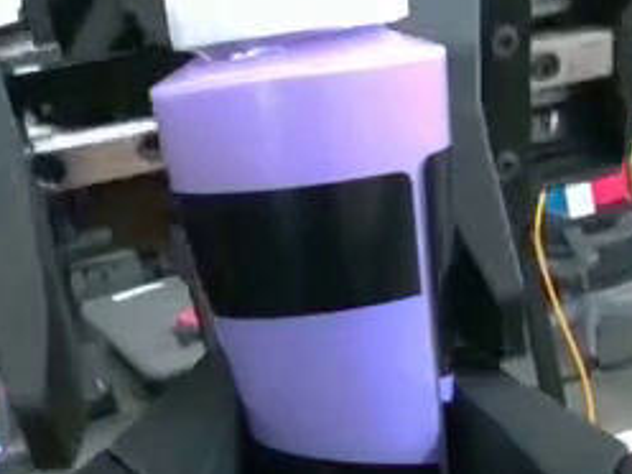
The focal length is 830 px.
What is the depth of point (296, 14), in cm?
8.4
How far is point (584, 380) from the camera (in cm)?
284.1
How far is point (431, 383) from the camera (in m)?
0.092
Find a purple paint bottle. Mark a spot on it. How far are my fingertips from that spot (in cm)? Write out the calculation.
Where the fingertips would meet: pixel (351, 374), depth ≈ 10.9 cm
Purple paint bottle: pixel (301, 110), depth ≈ 8.2 cm
Ahead = object depth − fingertip depth = 8.2 − 10.9 = -2.7 cm
Right of the fingertips ≈ -0.7 cm
Down from the fingertips ≈ -3.1 cm
Total distance = √(ahead² + right² + down²) = √((-2.7)² + (-0.7)² + (-3.1)²) = 4.2 cm
